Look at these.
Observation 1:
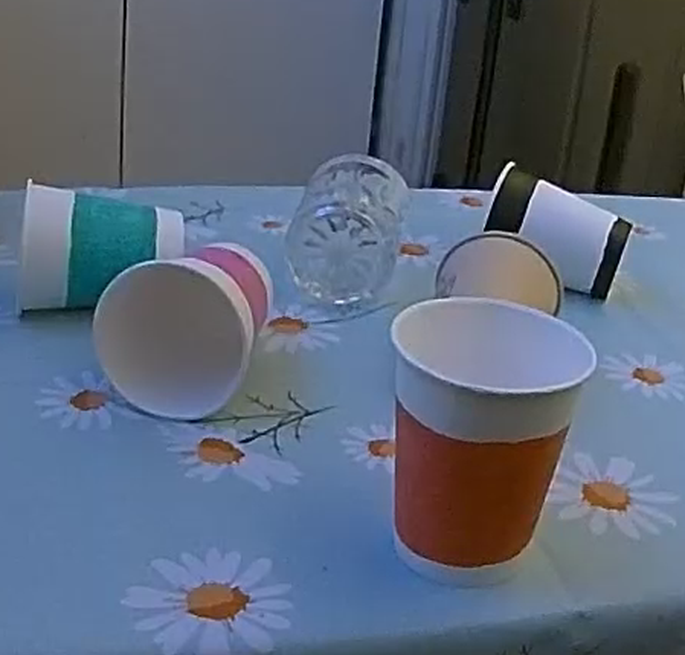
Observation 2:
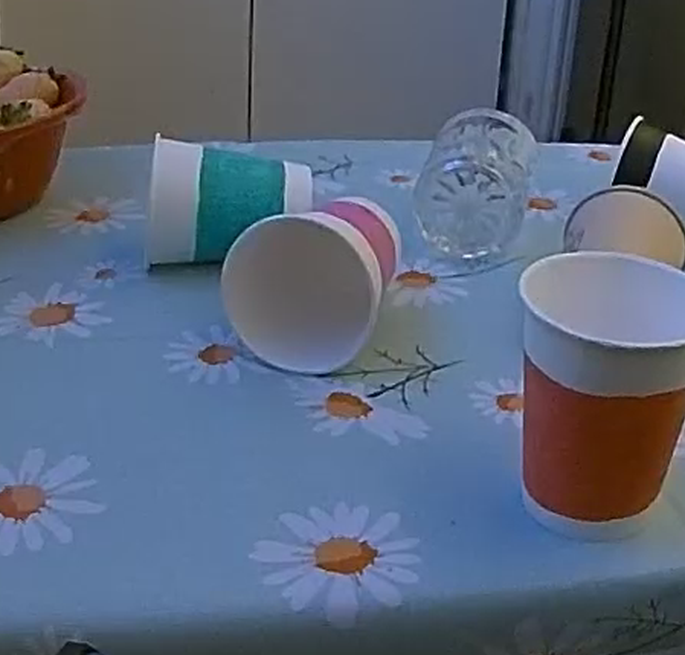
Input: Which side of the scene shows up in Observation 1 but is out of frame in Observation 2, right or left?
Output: right
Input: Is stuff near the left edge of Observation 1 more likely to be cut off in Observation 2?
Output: no
